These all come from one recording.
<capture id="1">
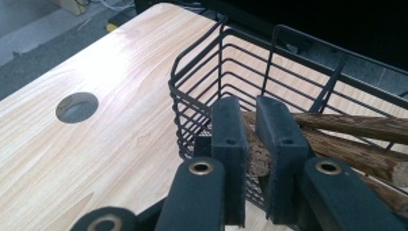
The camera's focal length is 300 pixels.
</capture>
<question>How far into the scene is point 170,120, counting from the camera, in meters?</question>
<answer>0.348</answer>
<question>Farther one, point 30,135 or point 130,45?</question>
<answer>point 130,45</answer>
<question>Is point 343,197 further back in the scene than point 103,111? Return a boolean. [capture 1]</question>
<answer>false</answer>
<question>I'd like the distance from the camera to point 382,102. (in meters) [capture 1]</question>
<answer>0.363</answer>
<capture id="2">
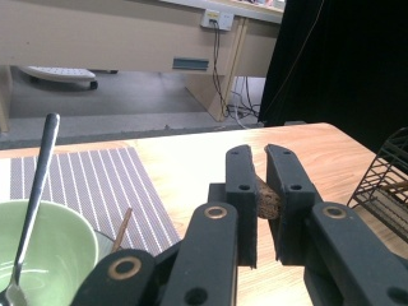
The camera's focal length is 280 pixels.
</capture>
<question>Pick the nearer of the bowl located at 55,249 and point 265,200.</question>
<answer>point 265,200</answer>
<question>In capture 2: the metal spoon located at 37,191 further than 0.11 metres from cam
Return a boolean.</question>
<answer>true</answer>
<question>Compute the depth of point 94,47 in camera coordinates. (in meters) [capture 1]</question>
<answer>0.436</answer>
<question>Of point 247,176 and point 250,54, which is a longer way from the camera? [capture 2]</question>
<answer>point 250,54</answer>
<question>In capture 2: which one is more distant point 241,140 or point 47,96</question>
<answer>point 47,96</answer>
